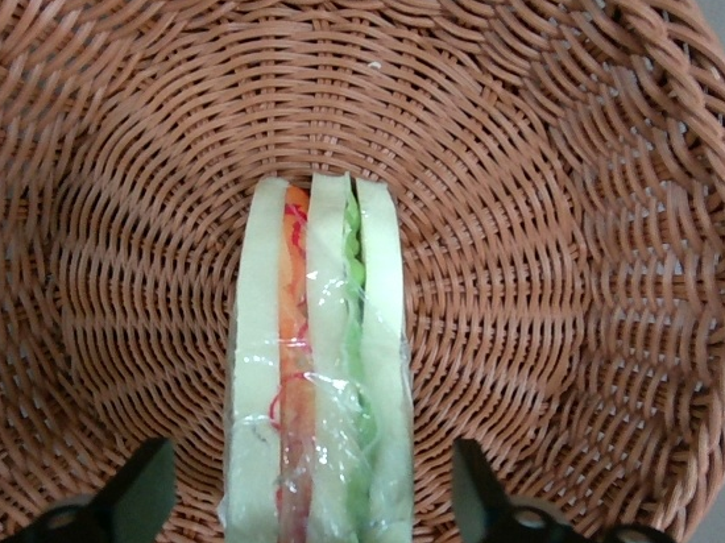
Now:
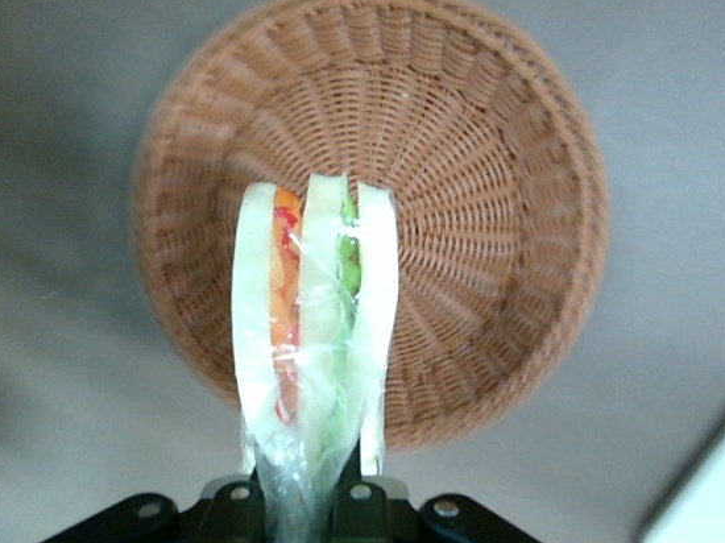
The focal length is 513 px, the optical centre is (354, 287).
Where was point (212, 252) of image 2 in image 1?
[47, 348]
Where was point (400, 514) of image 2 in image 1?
on the gripper
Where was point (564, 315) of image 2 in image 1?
[693, 469]
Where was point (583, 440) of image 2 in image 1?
out of view
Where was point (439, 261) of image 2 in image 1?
[444, 357]
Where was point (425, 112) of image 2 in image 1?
[412, 94]
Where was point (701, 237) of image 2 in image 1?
out of view
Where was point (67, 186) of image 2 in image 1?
out of view
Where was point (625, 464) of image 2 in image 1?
out of view
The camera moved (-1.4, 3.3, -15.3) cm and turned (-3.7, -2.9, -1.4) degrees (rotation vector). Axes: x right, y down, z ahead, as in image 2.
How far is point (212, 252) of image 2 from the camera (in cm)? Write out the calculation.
Same point in image 1: (47, 348)
Lens distortion: small
Without the rotation = (47, 348) rotated by (3.7, 2.9, 1.4) degrees = (82, 306)
Parallax in x = 82 − 212 = -130 px
Pixels from centre = 82 − 354 = -272 px
Depth = (focal length × move right − pixels from centre × move ahead) ÷ parallax = (513 × (-1.4) − (-272) × (-15.3)) ÷ (-130) = (-718.2 − 4161.6) ÷ (-130) = -4879.8 ÷ (-130) = 37.5 cm
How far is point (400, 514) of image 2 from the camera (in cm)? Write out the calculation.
Same point in image 1: it moves with the camera, so can't triangulate
Estimated depth ≈ 11.5 cm
